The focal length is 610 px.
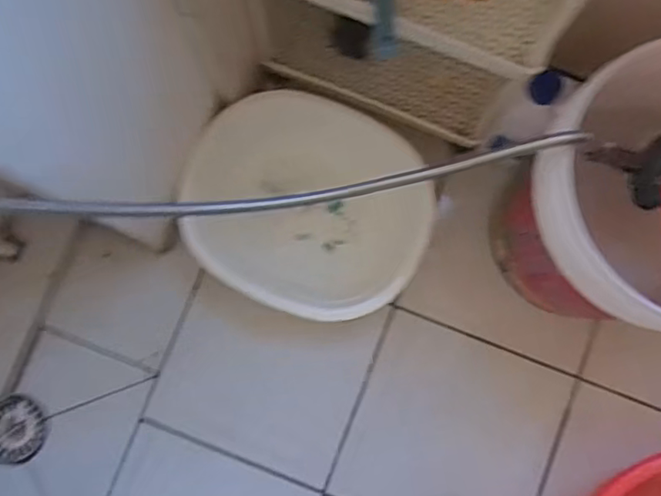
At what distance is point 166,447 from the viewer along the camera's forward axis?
0.946 metres

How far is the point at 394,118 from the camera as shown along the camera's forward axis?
0.952 metres

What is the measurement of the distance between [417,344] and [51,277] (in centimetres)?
58.9

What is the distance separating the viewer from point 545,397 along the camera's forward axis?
955 millimetres

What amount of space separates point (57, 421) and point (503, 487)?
0.704 meters

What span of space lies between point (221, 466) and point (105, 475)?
0.176 m

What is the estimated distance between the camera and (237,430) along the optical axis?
958mm

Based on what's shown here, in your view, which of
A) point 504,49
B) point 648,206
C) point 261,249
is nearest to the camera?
point 504,49

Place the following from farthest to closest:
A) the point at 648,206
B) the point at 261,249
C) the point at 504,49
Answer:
the point at 261,249 > the point at 648,206 > the point at 504,49

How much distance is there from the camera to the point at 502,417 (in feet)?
3.172

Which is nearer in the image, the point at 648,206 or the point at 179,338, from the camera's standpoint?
the point at 648,206

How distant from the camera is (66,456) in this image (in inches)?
37.09

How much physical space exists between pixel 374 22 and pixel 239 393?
0.595 metres

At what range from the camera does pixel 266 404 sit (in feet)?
3.175

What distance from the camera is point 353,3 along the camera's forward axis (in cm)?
66.8

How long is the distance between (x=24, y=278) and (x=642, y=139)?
35.75 inches

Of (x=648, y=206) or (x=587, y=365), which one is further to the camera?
(x=587, y=365)

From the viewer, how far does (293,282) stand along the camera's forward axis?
3.165 feet

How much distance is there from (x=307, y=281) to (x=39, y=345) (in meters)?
0.434

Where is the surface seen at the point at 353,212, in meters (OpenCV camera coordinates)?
(0.036, -0.056, 0.973)

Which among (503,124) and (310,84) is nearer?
(503,124)

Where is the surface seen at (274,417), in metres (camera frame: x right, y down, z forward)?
(-0.089, 0.269, 0.966)

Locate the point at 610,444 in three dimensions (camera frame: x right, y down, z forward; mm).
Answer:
(420, 294, 915)
